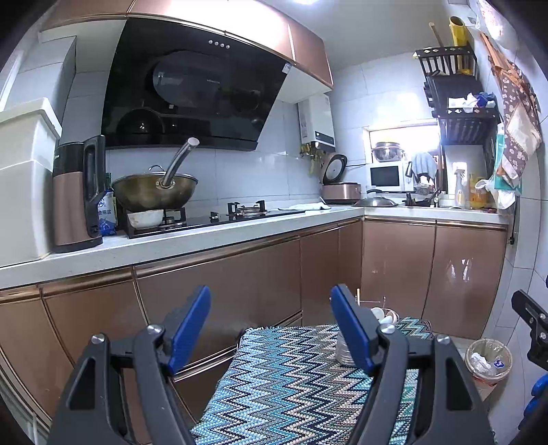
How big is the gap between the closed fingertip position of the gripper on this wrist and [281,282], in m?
0.611

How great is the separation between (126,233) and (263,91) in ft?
3.090

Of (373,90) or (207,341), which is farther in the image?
(373,90)

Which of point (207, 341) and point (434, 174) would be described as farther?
point (434, 174)

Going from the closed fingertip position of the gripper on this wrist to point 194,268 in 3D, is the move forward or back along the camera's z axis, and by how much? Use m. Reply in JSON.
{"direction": "forward", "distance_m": 0.366}

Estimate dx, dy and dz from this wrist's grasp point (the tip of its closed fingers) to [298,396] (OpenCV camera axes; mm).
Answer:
(58, 327, 220)

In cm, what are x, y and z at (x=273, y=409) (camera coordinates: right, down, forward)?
(0.4, 37.0, 31.7)

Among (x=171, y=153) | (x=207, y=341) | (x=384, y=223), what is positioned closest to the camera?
(x=207, y=341)

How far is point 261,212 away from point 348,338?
2.801ft

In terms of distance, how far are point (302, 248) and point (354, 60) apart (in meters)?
1.887

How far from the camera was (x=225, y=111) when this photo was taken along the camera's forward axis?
899 mm

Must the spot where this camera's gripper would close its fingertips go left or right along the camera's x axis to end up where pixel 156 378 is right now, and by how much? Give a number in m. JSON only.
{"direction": "left", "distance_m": 0.041}

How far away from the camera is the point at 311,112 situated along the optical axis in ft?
4.775

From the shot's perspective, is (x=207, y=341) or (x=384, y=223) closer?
(x=207, y=341)

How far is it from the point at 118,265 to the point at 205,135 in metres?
0.834

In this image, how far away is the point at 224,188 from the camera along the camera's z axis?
1.182 m

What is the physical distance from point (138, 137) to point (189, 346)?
39.62 inches

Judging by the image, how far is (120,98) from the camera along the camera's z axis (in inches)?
21.85

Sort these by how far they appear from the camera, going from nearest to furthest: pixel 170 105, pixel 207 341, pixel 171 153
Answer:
pixel 207 341 → pixel 170 105 → pixel 171 153

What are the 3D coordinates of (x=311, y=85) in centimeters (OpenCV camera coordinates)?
(27.0, -98.7, 116.1)

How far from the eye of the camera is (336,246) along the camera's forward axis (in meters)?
0.970

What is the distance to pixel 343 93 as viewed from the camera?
161.6 cm

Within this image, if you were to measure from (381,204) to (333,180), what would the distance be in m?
0.654

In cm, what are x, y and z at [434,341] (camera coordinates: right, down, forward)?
(7.6, 5.2, 6.6)

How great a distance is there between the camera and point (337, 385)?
36.5 cm

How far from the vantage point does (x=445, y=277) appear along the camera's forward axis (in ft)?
2.685

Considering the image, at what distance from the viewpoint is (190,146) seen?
0.410 meters
